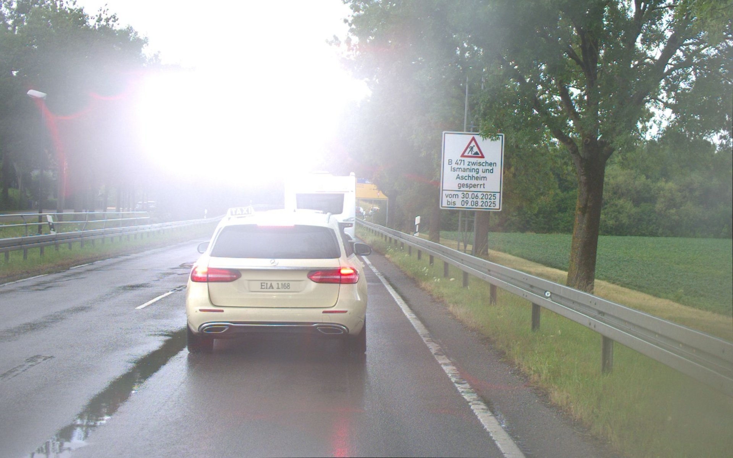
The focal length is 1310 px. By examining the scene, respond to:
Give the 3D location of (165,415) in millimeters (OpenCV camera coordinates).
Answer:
(-1483, 1414, 9770)

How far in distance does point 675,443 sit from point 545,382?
2.96m

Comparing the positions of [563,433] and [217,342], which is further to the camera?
[217,342]

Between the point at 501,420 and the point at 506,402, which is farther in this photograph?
the point at 506,402

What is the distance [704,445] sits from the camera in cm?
800

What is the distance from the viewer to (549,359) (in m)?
12.3

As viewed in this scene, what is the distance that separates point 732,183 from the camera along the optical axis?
24885mm

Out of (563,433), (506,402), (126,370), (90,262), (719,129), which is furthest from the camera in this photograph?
(90,262)

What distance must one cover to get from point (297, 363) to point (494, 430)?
3723 millimetres

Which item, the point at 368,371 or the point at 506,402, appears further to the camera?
the point at 368,371

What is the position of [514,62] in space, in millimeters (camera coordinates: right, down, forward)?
(3312, -3558, 28898)

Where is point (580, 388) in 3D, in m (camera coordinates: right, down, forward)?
(1.74, 1.31, 10.50)

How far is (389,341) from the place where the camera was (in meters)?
15.1

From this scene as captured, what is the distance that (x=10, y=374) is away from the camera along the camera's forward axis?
11.8m

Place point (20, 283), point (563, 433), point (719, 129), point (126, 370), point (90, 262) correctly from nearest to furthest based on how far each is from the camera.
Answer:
1. point (563, 433)
2. point (126, 370)
3. point (719, 129)
4. point (20, 283)
5. point (90, 262)

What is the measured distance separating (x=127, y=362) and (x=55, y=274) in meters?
16.5

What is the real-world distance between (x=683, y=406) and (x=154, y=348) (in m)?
6.20

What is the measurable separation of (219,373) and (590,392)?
3.63 m

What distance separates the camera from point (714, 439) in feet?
27.5

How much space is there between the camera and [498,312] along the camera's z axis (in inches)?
696

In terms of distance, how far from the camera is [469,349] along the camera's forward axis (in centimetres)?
1410

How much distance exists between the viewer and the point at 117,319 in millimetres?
17656

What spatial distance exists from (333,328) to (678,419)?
13.6ft
